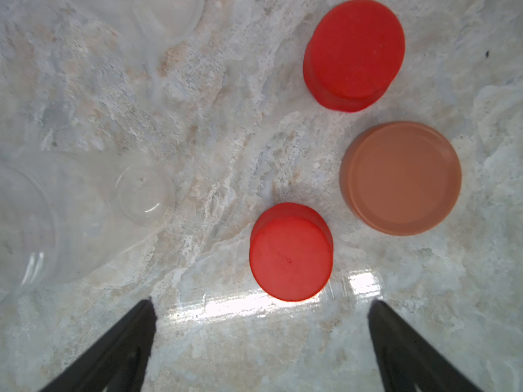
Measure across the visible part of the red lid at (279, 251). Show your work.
Real size ≈ 6.1 cm
Opposite edges: (249, 250), (333, 254)
Size in pixels = √((333 − 249)² + (254 − 250)²) = 84 px
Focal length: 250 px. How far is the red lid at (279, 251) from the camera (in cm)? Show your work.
Depth = focal length × real size / size in pixels = 250 × 6.1 / 84 = 18.2 cm
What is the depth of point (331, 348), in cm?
21.8
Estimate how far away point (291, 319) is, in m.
0.222
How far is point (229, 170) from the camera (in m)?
0.221
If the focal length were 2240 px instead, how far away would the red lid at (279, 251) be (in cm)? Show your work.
Depth = focal length × real size / size in pixels = 2240 × 6.1 / 84 = 162.7 cm
